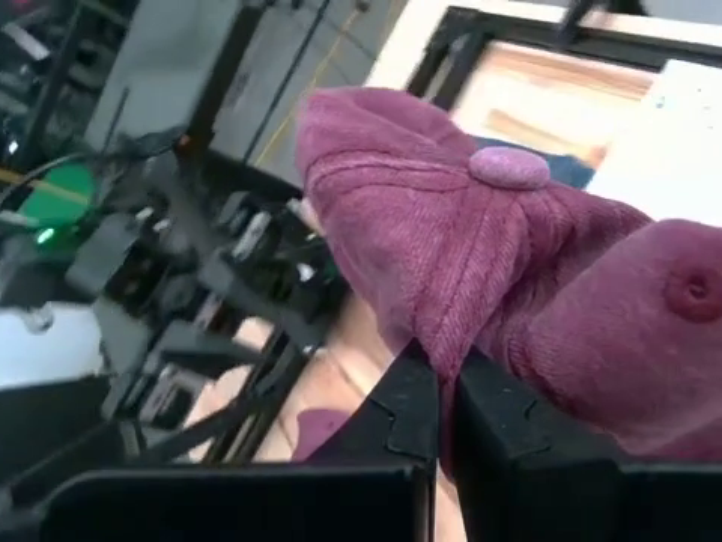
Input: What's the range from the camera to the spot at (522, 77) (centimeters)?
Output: Roughly 48.8 cm
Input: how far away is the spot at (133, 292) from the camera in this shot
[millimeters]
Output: Roughly 353 mm
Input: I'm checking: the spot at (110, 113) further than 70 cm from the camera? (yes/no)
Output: Yes
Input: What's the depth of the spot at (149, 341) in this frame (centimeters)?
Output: Roughly 34.5 cm
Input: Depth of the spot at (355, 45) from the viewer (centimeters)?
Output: Roughly 227.1 cm
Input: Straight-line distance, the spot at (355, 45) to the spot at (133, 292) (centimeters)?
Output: Roughly 219.5 cm
